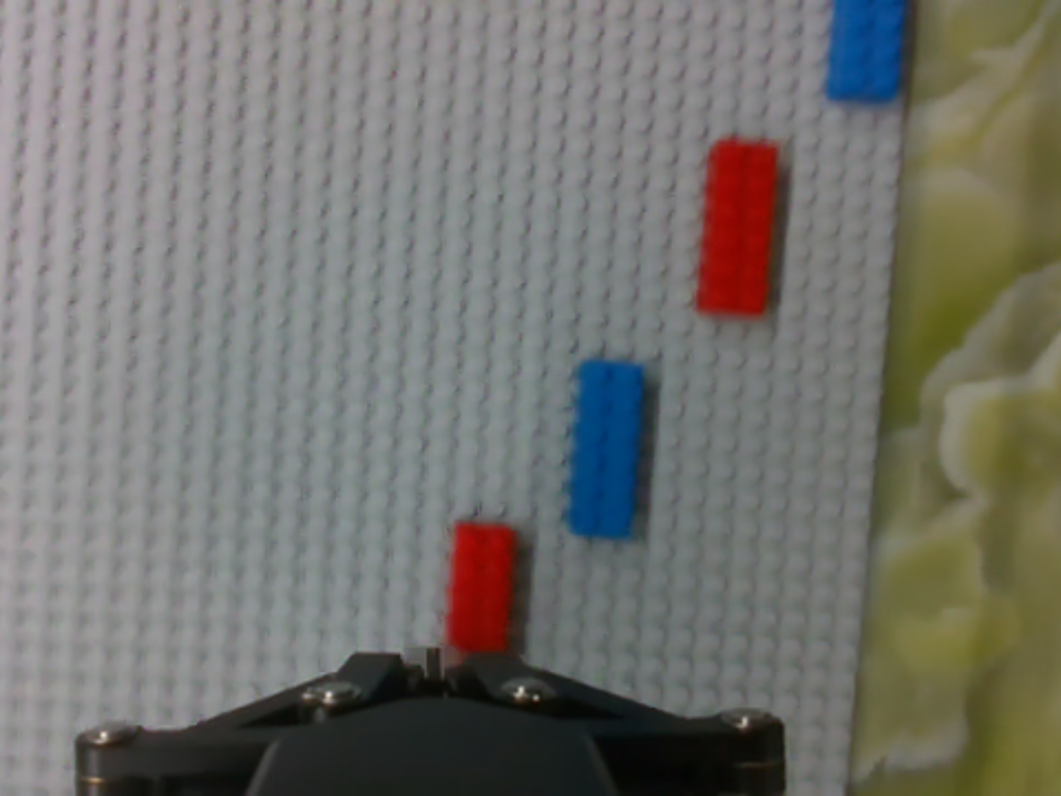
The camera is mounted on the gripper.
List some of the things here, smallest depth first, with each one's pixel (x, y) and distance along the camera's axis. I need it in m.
- red lego brick: [482, 571]; 0.267 m
- blue lego brick: [606, 445]; 0.269 m
- red lego brick: [741, 191]; 0.270 m

